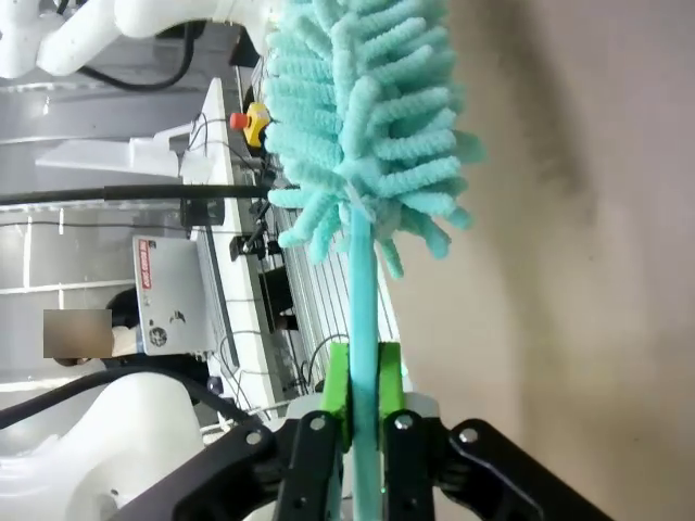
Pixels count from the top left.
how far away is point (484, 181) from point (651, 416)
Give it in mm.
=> 177mm
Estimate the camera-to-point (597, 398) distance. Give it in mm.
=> 179mm
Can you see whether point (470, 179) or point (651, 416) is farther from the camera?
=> Point (470, 179)
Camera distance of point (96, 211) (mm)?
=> 2733mm
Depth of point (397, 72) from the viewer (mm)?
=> 118mm
